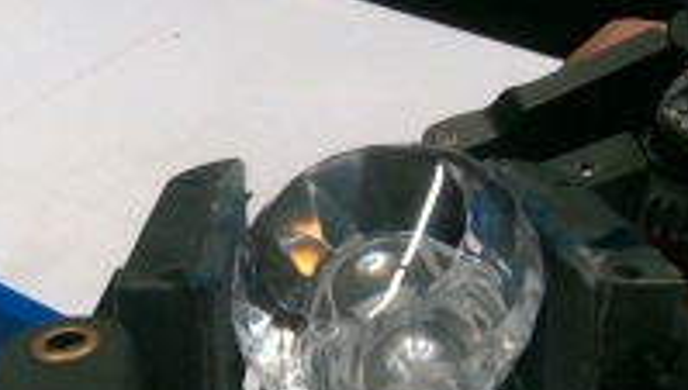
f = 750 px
Quick one: depth of pixel x=25, y=291 in inches? Its depth is about 10.6 inches.
Can you tell if pixel x=91, y=298 is more than 17 inches away from the camera? True or false? False
Which has the larger distance to the camera, pixel x=599, y=177 or pixel x=278, y=81? Probably pixel x=278, y=81.
Compare pixel x=582, y=132 with pixel x=81, y=298: which one is closer to the camera? Pixel x=582, y=132 is closest.
what is distance of pixel x=209, y=60 to the camera
Give it in inches. Roughly 16.8 inches from the viewpoint.
